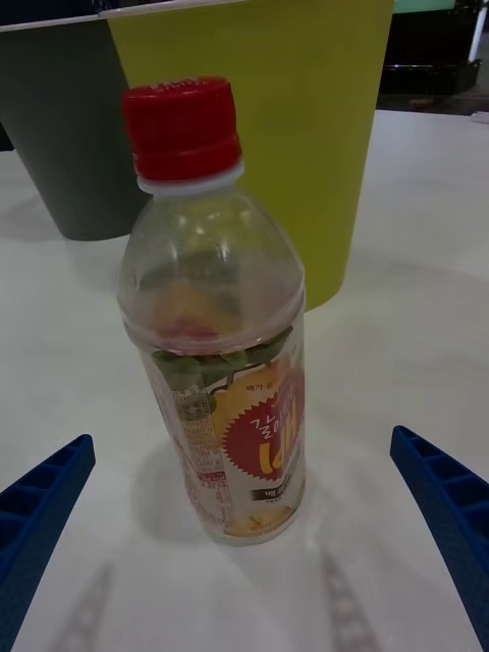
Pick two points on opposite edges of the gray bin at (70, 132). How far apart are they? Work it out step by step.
Actual span ≈ 22.6 cm
Edges: (49, 27), (89, 241)
Span in pixels = √((89 − 49)² + (241 − 27)²) = 218 px
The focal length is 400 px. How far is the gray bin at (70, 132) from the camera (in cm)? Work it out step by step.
Distance = focal length × actual span ÷ span in pixels = 400 × 22.6 ÷ 218 = 41.5 cm
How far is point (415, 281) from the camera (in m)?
0.38
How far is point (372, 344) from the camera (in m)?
0.32
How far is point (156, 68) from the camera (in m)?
0.23
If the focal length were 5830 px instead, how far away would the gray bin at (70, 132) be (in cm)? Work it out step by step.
Distance = focal length × actual span ÷ span in pixels = 5830 × 22.6 ÷ 218 = 604.4 cm
